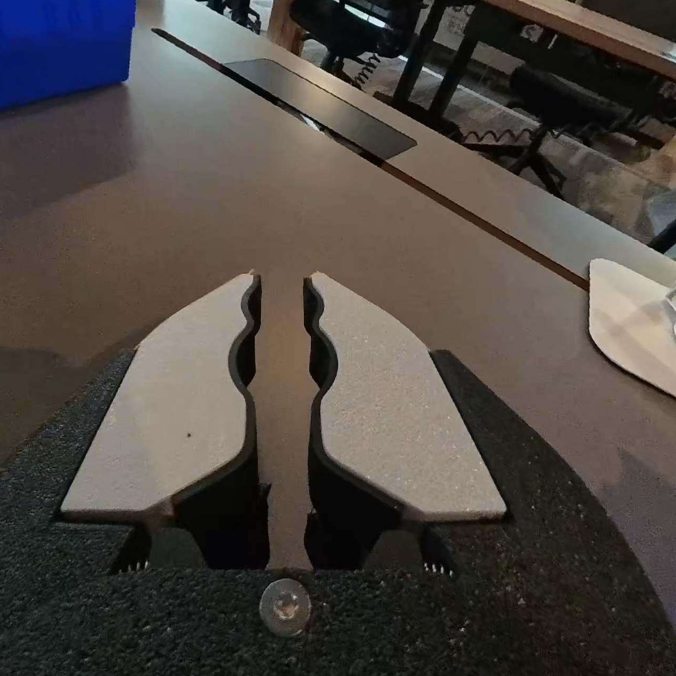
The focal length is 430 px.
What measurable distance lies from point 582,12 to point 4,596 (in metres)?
2.179

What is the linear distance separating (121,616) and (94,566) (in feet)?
0.034

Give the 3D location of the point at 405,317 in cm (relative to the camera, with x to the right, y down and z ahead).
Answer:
(4.4, -1.6, 31.3)

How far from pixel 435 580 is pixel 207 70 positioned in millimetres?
587

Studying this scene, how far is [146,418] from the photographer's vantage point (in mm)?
74

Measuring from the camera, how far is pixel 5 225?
0.240 m

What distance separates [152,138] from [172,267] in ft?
0.560

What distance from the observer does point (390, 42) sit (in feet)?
6.691

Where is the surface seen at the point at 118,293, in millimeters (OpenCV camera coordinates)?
(-133, -28, 238)

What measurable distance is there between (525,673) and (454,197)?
1.535ft

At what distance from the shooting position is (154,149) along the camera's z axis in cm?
34.4

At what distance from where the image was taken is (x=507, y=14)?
1.388m

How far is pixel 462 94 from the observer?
3413 millimetres

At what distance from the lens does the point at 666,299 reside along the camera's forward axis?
44.0 cm

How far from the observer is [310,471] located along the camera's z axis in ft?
0.265

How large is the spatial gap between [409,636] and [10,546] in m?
0.052

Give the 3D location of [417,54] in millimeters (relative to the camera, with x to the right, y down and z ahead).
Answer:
(321, -1226, 1813)

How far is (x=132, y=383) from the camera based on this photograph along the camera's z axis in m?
0.081
